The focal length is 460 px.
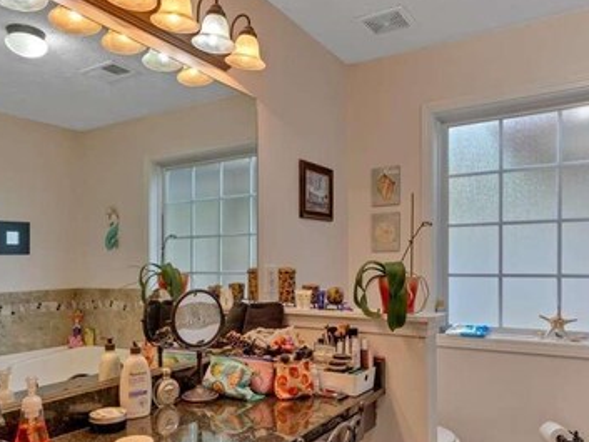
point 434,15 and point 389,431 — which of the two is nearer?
point 389,431

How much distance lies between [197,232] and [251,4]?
3.69ft

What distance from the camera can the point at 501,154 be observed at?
2677 mm

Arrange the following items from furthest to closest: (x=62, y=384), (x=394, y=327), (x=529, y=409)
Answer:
1. (x=529, y=409)
2. (x=394, y=327)
3. (x=62, y=384)

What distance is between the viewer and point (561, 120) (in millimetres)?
2540

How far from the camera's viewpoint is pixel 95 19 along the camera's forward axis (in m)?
1.54

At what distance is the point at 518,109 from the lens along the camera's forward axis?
8.58 feet

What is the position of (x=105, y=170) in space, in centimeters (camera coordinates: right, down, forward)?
(-64, -16, 159)

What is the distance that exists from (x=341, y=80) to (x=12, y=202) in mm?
2146

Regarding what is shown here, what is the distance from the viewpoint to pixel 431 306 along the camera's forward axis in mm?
2634

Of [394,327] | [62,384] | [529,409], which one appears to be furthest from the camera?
[529,409]

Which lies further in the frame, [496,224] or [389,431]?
[496,224]

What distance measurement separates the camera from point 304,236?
98.0 inches

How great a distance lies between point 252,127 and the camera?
2.17 metres

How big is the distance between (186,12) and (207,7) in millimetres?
333

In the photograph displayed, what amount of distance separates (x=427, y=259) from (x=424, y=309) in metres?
0.30

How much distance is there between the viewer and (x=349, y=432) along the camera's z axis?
1.43 m

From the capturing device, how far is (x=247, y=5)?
222cm

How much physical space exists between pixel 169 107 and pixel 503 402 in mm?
2209

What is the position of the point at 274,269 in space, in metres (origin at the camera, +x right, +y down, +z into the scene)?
(-0.10, 0.24, 2.20)

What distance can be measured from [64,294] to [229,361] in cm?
63

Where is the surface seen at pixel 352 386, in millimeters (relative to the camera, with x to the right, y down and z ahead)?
(215, 608, 1618)

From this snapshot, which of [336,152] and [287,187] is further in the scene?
[336,152]
